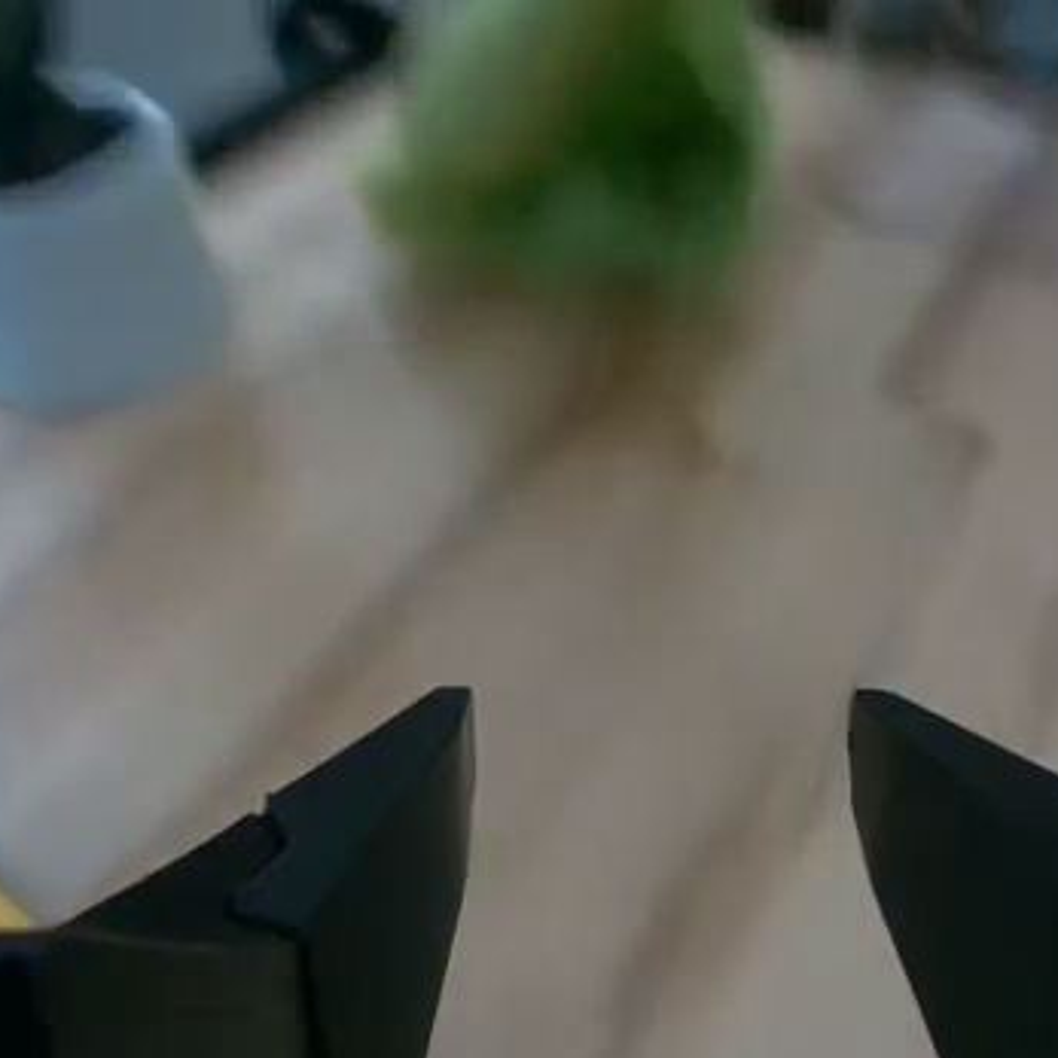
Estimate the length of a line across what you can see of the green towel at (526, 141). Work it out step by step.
True size ≈ 12.9 cm
Opposite edges: (394, 141), (763, 141)
Size in pixels = 763 − 394 = 369 px
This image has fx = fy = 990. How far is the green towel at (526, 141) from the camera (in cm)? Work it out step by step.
Distance = focal length × true size ÷ size in pixels = 990 × 12.9 ÷ 369 = 34.6 cm
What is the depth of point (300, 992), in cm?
5.8
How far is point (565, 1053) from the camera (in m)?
0.20
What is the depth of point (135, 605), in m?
0.28
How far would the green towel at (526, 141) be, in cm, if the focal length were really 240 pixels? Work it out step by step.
Distance = focal length × true size ÷ size in pixels = 240 × 12.9 ÷ 369 = 8.4 cm
